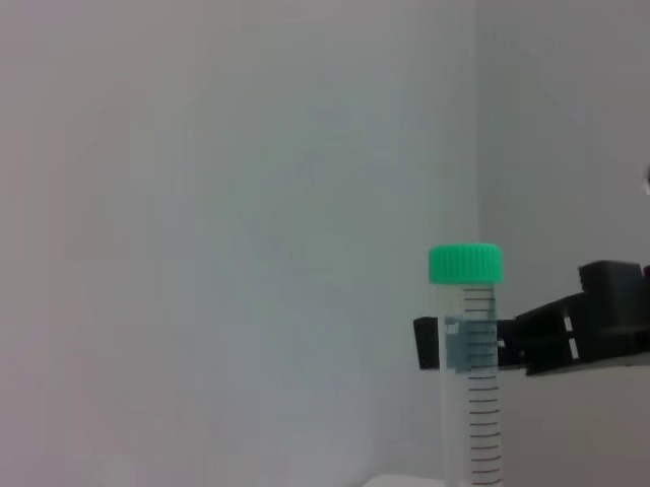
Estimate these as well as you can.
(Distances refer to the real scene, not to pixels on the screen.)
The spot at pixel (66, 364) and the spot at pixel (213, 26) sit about 26.2 centimetres from each other.
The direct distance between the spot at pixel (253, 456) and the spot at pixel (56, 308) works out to 19.7 centimetres.
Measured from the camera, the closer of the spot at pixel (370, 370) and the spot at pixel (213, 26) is the spot at pixel (213, 26).
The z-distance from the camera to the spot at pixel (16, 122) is 35.5 centimetres.
